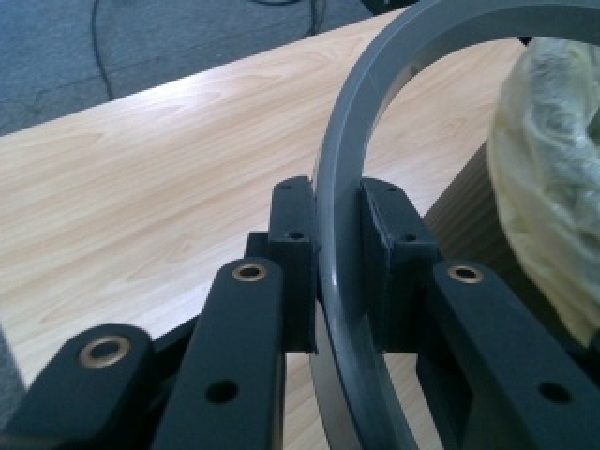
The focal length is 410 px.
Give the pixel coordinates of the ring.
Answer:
(355,188)

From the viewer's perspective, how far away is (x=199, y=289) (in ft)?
1.282

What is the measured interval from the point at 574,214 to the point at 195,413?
0.606 feet

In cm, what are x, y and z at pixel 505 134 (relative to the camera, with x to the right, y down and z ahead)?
(11.3, -5.0, 21.9)

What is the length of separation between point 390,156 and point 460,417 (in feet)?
1.509

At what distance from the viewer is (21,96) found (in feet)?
3.871

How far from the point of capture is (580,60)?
8.37 inches

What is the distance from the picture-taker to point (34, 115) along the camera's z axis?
1160mm

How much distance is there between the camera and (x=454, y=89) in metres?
0.582

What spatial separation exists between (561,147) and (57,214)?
0.418m

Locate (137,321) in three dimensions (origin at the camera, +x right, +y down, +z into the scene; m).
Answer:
(-0.145, 0.087, 0.368)

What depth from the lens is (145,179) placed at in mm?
433

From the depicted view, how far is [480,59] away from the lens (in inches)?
24.58

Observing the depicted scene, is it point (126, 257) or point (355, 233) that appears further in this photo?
point (126, 257)

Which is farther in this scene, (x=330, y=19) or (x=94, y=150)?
(x=330, y=19)

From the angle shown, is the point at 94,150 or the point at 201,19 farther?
the point at 201,19

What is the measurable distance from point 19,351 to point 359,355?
36.3 centimetres

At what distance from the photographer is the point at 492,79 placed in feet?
1.991
